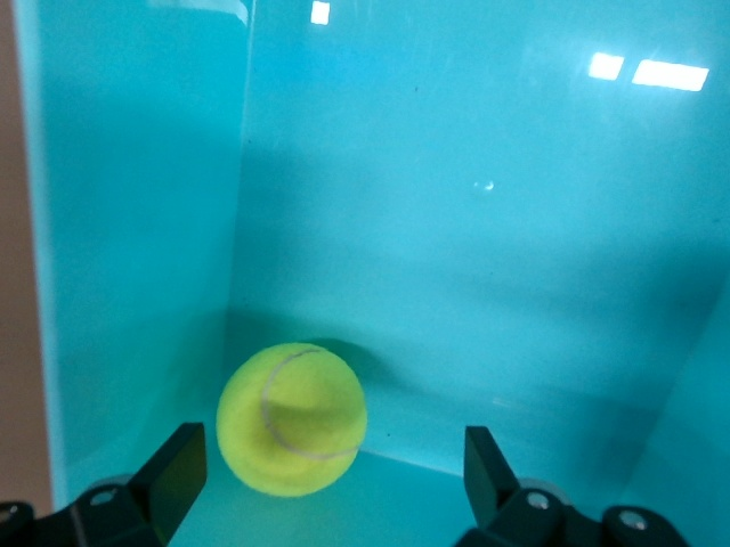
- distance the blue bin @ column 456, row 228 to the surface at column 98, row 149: 135 mm.
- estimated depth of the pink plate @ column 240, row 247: No pink plate in view.
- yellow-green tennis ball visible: Yes.
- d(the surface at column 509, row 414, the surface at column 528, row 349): 37 mm.
